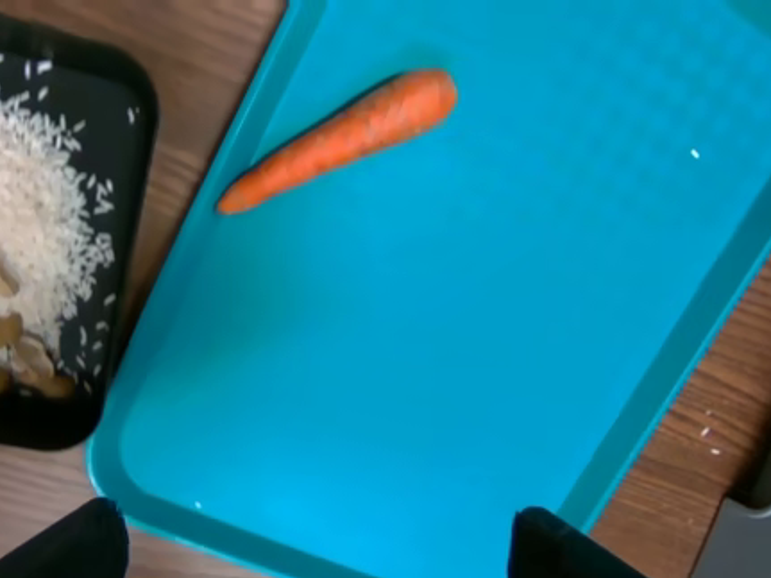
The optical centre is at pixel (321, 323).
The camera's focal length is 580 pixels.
Prompt: where's the carrot relative to the fingertips? xyz in centimeters, axes x forward, y left, z up
Response: (18.1, -0.9, 12.4)

